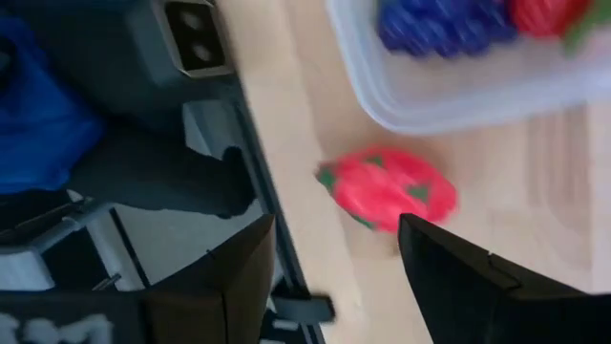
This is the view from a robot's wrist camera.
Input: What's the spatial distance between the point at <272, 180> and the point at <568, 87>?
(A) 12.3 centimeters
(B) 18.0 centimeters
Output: B
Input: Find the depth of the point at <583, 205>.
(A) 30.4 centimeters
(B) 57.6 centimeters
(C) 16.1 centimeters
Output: C
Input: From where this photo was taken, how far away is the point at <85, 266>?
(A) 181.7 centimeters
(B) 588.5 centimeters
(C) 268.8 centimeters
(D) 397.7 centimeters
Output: A
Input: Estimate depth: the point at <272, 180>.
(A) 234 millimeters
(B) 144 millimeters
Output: A
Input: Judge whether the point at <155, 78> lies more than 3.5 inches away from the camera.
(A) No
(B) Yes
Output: B
